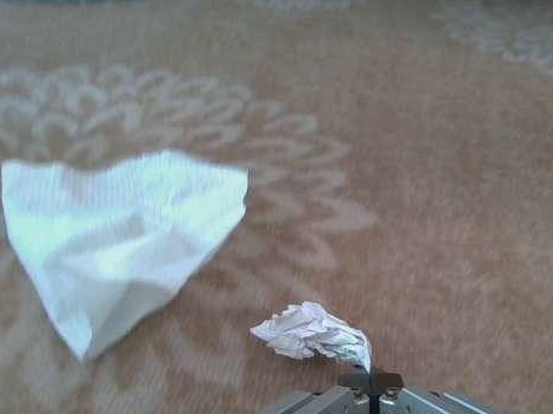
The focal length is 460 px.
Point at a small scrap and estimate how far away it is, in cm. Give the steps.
Position in the image: (310, 331)
Opposite edges: (262, 322), (368, 342)
Apparent size = √((368 - 262)² + (342 - 322)²) = 108 px
Actual size ≈ 5.5 cm
Distance = focal length · actual size / apparent size = 460 · 5.5 / 108 = 23.4 cm
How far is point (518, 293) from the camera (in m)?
0.292
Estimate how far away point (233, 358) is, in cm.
23.8
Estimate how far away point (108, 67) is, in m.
0.483
